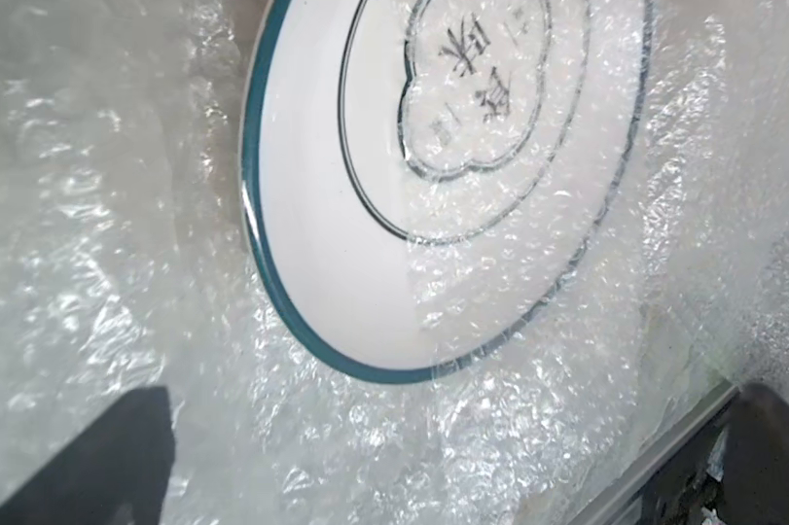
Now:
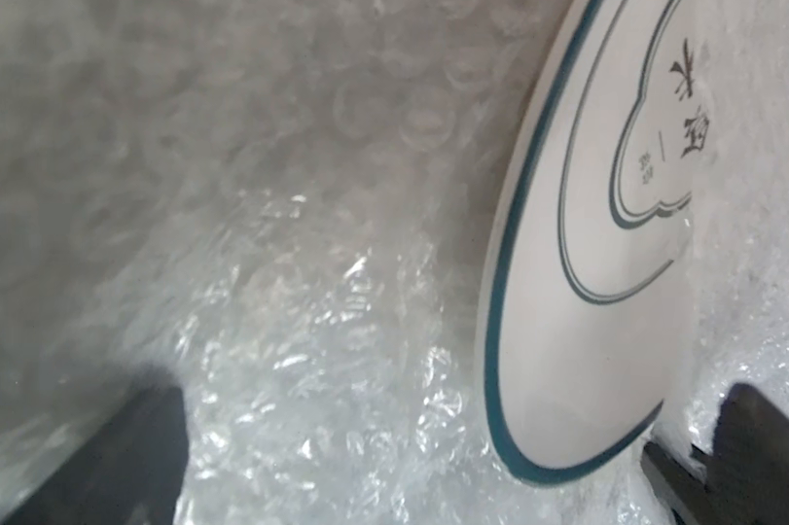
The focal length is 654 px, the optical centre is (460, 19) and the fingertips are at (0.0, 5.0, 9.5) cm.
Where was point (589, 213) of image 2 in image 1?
[384, 170]
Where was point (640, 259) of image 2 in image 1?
[464, 207]
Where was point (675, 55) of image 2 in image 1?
[441, 41]
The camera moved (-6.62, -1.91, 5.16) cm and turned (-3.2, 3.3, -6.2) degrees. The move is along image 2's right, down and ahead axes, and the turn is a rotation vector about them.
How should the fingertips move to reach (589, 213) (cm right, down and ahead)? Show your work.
In image 1: (384, 170)
Lens distortion: small
With the camera's turn undone = (384, 170) rotated by (3.2, -3.3, 6.2) degrees = (333, 122)
Parallax in x = 333 - 589 = -256 px
Pixels from centre = 333 - 460 = -127 px
Depth = (focal length * move right - pixels from centre * move ahead) / parallax = (654 * (-6.62) - (-127) * 5.16) / (-256) = (-4329.48 - (-655.32)) / (-256) = -3674.16 / (-256) = 14.4 cm
Right of the camera ~ 2.8 cm
Down from the camera ~ 4.0 cm
Offset = (right, down, depth) - fingertips = (2.8, 4.0, 14.4) - (0.0, 5.0, 9.5) = (2.8, -1.0, 4.9) cm
Would the fingertips close on that exact spot? no
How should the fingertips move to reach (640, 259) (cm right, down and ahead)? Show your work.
In image 1: (464, 207)
Lens distortion: small
With the camera's turn undone = (464, 207) rotated by (3.2, -3.3, 6.2) degrees = (408, 166)
Parallax in x = 408 - 640 = -232 px
Pixels from centre = 408 - 460 = -52 px
Depth = (focal length * move right - pixels from centre * move ahead) / parallax = (654 * (-6.62) - (-52) * 5.16) / (-232) = (-4329.48 - (-268.32)) / (-232) = -4061.16 / (-232) = 17.5 cm
Right of the camera ~ 4.8 cm
Down from the camera ~ 6.0 cm
Offset = (right, down, depth) - fingertips = (4.8, 6.0, 17.5) - (0.0, 5.0, 9.5) = (4.8, 1.0, 8.0) cm
Would the fingertips close on that exact spot? no
